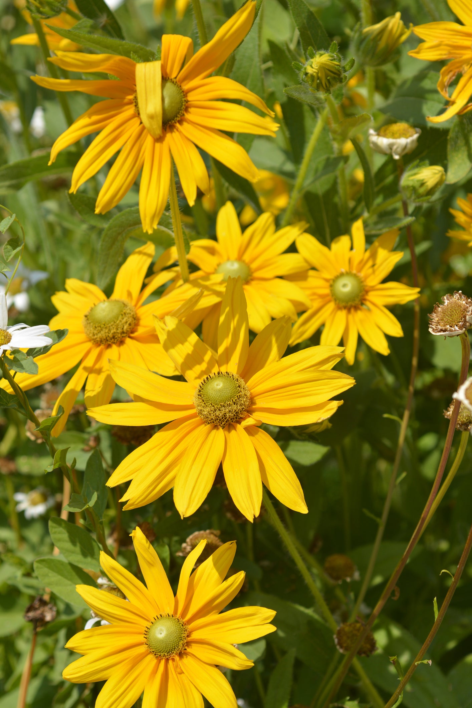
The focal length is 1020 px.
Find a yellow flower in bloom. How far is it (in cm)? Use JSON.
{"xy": [222, 412], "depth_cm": 40.0}
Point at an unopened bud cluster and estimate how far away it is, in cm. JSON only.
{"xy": [324, 69], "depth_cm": 42.9}
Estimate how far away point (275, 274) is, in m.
0.48
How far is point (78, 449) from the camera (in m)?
0.50
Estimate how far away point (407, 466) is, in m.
0.56
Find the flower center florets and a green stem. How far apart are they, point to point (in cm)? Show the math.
Flower center florets: pixel (221, 399), depth ≈ 40.0 cm
Green stem: pixel (178, 226), depth ≈ 43.2 cm
Difference across the image ≈ 7.4 cm
Depth difference = 43.2 - 40.0 = 3.2 cm
Straight-line distance = √(difference across the image² + depth difference²) = √(7.4² + 3.2²) = 8.1 cm
